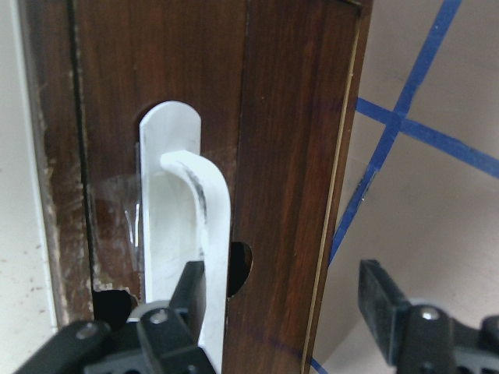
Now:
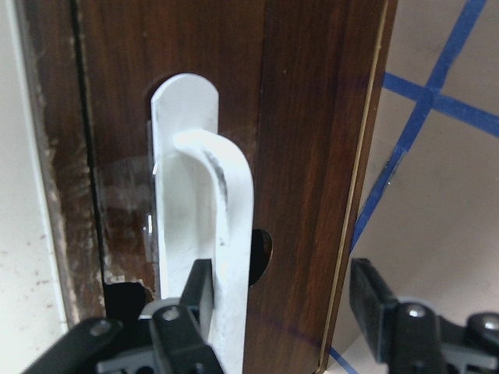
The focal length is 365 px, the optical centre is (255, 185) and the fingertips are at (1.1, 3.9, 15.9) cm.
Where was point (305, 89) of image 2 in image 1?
[282, 113]
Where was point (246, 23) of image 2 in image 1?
[227, 56]
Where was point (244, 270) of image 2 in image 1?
[222, 278]
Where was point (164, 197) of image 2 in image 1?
[150, 211]
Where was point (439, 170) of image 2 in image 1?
[407, 187]
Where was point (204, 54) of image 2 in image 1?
[188, 84]
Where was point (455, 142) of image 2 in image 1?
[421, 162]
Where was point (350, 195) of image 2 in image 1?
[327, 210]
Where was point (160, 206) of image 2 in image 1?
[146, 219]
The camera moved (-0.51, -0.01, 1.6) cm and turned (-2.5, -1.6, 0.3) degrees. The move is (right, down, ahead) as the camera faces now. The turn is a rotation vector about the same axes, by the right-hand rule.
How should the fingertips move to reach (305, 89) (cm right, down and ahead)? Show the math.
In image 1: (282, 113)
Lens distortion: small
Without the rotation = (282, 113) rotated by (2.5, 1.6, -0.3) degrees = (292, 96)
Shift in x = 292 - 305 = -13 px
Pixels from centre = 292 - 255 = 37 px
Depth = (focal length × move right - pixels from centre × move ahead) / shift = (365 × (-0.51) - 37 × 1.6) / (-13) = (-186.15 - 59.2) / (-13) = -245.35 / (-13) = 18.9 cm
Right of the camera = (x - centre x) × depth / focal length = (305 - 255) × 18.9 / 365 = 2.6 cm
Down from the camera = (y - centre y) × depth / focal length = (89 - 185) × 18.9 / 365 = -5.0 cm
From the fingertips = (right, down, depth) - fingertips = (2.6, -5.0, 18.9) - (1.1, 3.9, 15.9) = (1.5, -8.9, 3.0) cm
Would the fingertips close on that exact spot? no
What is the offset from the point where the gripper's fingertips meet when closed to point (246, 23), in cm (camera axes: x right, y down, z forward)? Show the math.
In image 1: (227, 56)
Lens distortion: small
Without the rotation = (227, 56) rotated by (2.5, 1.6, -0.3) degrees = (236, 38)
Shift in y = 38 - 23 = 15 px
Pixels from centre = 38 - 185 = -147 px
Depth = (focal length × move down - pixels from centre × move ahead) / shift = (365 × (-0.01) - (-147) × 1.6) / 15 = (-3.65 - (-235.2)) / 15 = 231.55 / 15 = 15.4 cm
Right of the camera = (x - centre x) × depth / focal length = (246 - 255) × 15.4 / 365 = -0.4 cm
Down from the camera = (y - centre y) × depth / focal length = (23 - 185) × 15.4 / 365 = -6.8 cm
From the fingertips = (right, down, depth) - fingertips = (-0.4, -6.8, 15.4) - (1.1, 3.9, 15.9) = (-1.5, -10.7, -0.5) cm
Would the fingertips close on that exact spot? no
